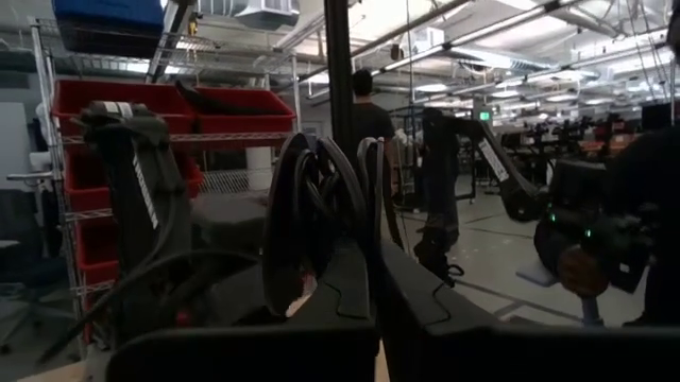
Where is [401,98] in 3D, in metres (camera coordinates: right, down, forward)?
(0.953, -1.556, 5.559)

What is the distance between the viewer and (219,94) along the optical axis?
200.8 cm

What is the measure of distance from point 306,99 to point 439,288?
5354mm

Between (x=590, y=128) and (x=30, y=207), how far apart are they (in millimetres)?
6748

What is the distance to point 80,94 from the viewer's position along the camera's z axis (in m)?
1.652

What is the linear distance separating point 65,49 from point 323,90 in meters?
3.694

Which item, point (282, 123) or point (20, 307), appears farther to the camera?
point (20, 307)

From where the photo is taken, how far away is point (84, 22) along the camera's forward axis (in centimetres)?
150.5

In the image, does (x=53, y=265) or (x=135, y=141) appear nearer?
(x=135, y=141)

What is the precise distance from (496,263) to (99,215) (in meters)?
3.186

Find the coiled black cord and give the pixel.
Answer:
(318, 216)

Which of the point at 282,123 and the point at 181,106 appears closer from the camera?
the point at 181,106

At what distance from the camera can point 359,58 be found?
5.321 metres

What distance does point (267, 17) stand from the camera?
3.738 metres

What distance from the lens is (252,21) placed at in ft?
12.528

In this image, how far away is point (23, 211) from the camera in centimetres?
264.6

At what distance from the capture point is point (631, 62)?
16.254 feet

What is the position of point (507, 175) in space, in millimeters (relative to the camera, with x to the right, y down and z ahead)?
(241, -27, 499)
